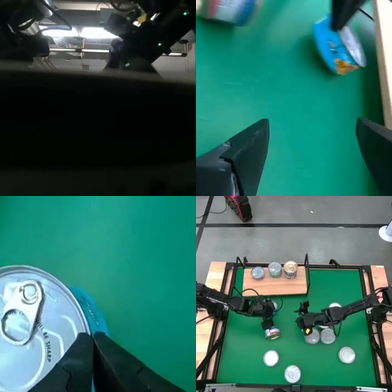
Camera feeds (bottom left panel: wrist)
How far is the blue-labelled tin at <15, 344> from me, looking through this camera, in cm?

11.6 cm

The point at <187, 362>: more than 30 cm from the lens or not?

no

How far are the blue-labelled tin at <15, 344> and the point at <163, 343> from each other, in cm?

9.3 cm

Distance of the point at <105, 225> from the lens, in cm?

18.4 cm

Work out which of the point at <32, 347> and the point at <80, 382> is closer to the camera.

the point at <80, 382>

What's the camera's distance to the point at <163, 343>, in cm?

16.5 cm

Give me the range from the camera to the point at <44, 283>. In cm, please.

12.1 cm

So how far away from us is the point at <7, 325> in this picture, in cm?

11.9 cm

